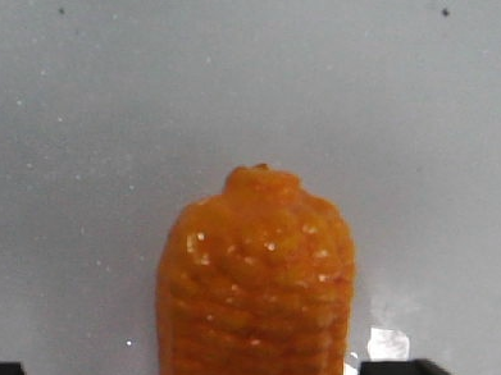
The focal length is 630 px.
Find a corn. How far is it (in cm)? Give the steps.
Pixel: (255, 271)
Edges: (160, 364), (341, 364)
Span in pixels = 341 - 160 = 181 px
Real span: about 3.9 cm
Distance from the camera = focal length * real span / span in pixels = 630 * 3.9 / 181 = 13.6 cm
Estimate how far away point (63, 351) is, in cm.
18.0
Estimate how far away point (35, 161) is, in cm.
17.3
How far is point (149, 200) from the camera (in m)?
0.17
